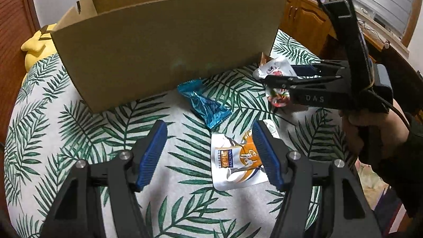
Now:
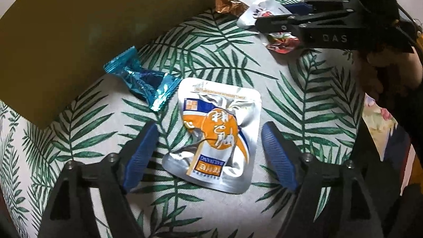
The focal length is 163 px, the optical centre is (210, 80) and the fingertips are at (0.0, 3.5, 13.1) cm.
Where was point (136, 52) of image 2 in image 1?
[201, 83]
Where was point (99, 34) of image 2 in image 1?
[183, 63]
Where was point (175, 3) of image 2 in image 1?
[235, 54]
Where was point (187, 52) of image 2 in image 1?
[237, 93]
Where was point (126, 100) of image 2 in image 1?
[187, 115]
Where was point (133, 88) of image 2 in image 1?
[196, 108]
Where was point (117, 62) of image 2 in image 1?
[187, 86]
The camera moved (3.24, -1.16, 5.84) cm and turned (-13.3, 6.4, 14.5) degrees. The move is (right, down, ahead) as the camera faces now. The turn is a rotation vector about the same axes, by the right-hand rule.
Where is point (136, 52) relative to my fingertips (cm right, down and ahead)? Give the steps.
Same point in image 1: (201, 83)
Lens distortion: too large to triangulate
Estimated depth ≈ 14.4 cm
Right of the camera ≈ -7.1 cm
Down from the camera ≈ -2.7 cm
From the fingertips = (right, down, depth) - fingertips = (-7.1, -2.7, 14.4) - (0.0, 3.5, 13.1) = (-7.1, -6.2, 1.3) cm
Between the fingers? no
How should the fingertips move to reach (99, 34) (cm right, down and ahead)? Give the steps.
Same point in image 1: (183, 63)
Lens distortion: too large to triangulate
Estimated depth ≈ 11.6 cm
Right of the camera ≈ -9.9 cm
Down from the camera ≈ -4.1 cm
From the fingertips = (right, down, depth) - fingertips = (-9.9, -4.1, 11.6) - (0.0, 3.5, 13.1) = (-9.9, -7.6, -1.5) cm
Between the fingers? no
